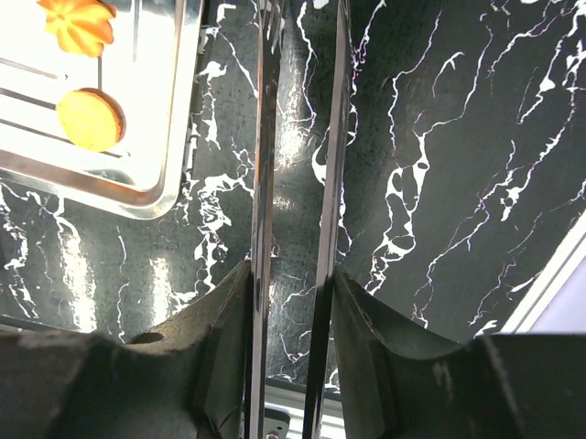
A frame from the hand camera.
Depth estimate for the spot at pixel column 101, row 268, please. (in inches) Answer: 12.7 in.
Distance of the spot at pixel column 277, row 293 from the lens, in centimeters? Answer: 31.4 cm.
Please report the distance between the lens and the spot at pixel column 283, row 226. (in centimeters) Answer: 27.9 cm.
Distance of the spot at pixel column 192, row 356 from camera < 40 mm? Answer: Nope.
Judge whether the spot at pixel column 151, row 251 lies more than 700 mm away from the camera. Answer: Nope.
